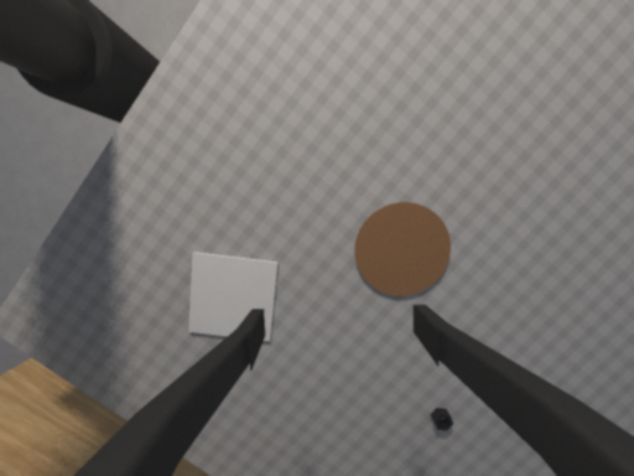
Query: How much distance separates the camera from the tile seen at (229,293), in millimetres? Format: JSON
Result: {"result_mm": 273}
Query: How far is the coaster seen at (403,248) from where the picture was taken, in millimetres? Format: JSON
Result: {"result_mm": 264}
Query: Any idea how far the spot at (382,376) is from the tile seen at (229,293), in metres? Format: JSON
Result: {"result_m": 0.190}
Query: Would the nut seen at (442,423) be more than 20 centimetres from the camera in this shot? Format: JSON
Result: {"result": true}
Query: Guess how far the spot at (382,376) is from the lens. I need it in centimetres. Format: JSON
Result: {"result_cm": 29.0}
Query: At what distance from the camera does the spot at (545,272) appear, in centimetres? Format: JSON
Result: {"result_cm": 27.1}
